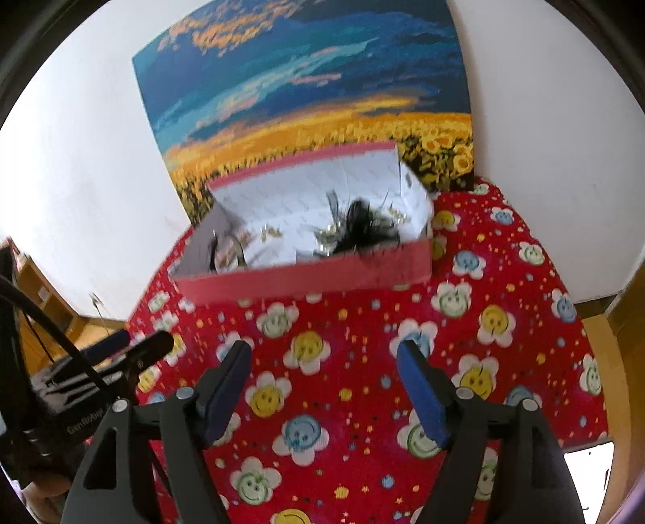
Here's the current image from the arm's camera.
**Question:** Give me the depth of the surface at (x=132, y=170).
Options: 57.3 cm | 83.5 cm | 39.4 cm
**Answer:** 39.4 cm

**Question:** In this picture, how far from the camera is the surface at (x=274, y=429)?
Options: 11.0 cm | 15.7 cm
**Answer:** 15.7 cm

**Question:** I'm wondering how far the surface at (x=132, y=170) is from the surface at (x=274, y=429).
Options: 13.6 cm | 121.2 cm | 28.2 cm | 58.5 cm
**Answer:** 58.5 cm

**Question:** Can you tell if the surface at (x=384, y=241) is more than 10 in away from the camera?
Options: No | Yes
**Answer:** No

